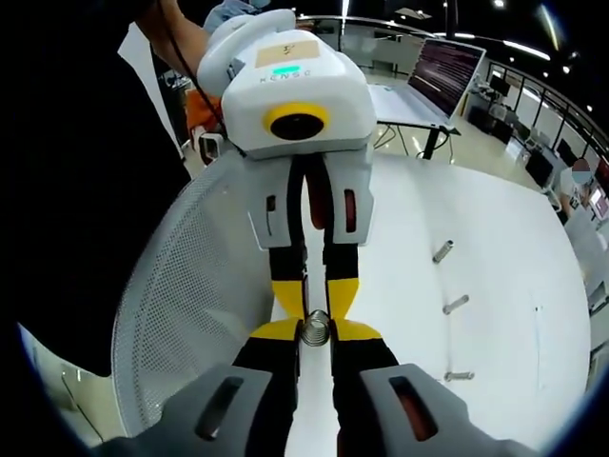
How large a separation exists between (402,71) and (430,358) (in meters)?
6.152

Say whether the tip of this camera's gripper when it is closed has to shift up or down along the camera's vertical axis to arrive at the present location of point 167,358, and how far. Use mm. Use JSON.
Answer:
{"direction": "down", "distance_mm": 86}

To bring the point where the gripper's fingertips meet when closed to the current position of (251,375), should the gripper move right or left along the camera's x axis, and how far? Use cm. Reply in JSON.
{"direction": "left", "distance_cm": 2.5}

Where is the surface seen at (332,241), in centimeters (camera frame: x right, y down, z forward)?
(1.2, 0.5, 12.3)

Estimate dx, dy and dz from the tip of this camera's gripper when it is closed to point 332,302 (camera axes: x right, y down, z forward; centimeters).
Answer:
(0.9, -1.6, 0.0)

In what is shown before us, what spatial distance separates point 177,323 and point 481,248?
553 mm

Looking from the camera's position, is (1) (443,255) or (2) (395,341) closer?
(2) (395,341)

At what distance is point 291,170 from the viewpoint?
122 mm

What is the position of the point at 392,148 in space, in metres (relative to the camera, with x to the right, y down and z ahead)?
(0.931, -0.982, 2.066)

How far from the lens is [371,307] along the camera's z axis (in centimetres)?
27.3

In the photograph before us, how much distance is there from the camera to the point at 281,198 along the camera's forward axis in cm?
12.2

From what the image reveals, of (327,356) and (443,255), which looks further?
(443,255)

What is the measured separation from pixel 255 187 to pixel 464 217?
466 mm

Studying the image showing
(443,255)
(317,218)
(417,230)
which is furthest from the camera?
(417,230)

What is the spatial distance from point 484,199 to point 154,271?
722 millimetres

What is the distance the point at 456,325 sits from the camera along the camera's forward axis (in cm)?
23.8

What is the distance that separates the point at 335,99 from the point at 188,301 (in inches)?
10.58

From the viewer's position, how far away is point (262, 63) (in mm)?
56

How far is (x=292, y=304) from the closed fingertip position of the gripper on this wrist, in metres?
0.022

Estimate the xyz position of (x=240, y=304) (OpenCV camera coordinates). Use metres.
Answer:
(-0.114, 0.113, 0.290)

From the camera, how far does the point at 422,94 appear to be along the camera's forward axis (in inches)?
17.50

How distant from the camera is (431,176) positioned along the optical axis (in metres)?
0.460

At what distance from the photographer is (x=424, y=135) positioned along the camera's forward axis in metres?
2.329

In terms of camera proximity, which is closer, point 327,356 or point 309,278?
point 327,356

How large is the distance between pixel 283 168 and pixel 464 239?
1.332 feet

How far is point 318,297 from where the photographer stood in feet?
0.941

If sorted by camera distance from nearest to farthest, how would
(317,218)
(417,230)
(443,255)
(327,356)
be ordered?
1. (317,218)
2. (327,356)
3. (443,255)
4. (417,230)
